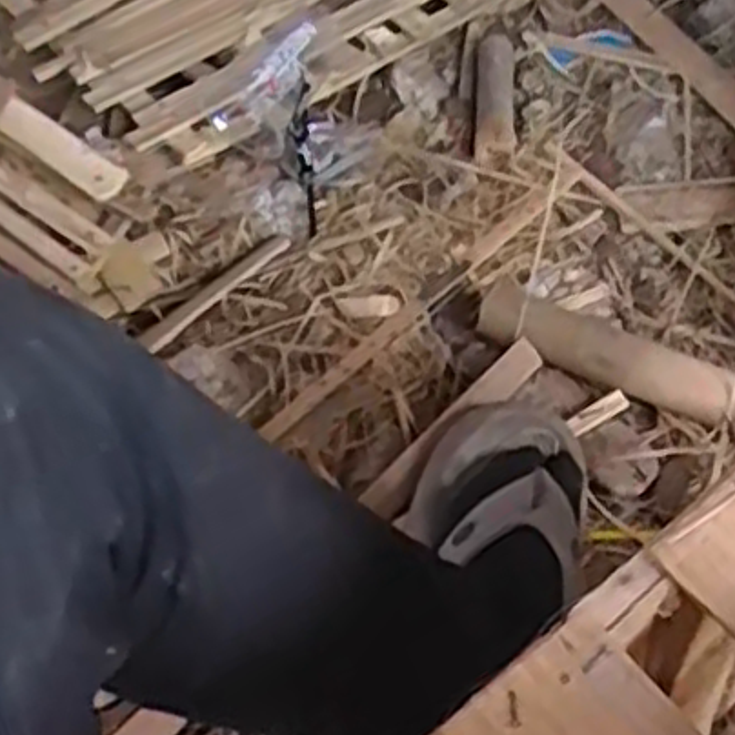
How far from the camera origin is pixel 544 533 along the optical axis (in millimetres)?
733

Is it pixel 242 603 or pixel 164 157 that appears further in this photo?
pixel 164 157

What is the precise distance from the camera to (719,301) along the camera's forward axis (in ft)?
3.03

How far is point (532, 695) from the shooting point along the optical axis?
407mm

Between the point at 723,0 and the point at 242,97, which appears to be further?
the point at 723,0

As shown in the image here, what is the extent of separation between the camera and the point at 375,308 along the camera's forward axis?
2.941 feet

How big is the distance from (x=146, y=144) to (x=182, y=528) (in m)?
0.61

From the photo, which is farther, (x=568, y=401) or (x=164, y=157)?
(x=164, y=157)

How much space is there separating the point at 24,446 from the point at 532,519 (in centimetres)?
43.6

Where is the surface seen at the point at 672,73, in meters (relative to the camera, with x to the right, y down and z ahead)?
(0.293, -0.283, 1.038)

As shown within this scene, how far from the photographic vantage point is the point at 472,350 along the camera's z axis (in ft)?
2.91

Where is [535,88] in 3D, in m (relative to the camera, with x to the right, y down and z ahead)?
(0.164, -0.273, 1.065)

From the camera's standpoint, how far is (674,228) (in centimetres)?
96.0

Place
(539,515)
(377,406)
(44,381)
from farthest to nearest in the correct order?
(377,406), (539,515), (44,381)

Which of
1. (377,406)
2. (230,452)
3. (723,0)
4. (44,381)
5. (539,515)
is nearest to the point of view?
(44,381)

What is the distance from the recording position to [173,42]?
41.44 inches

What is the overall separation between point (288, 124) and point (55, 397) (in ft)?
2.05

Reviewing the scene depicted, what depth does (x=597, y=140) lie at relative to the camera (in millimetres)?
1012

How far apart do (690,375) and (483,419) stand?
0.17m

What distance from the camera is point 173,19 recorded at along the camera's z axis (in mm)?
1082

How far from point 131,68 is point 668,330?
1.789 ft

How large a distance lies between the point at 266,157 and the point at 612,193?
0.32 metres

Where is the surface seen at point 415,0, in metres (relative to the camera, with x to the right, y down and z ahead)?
(0.048, -0.371, 1.106)
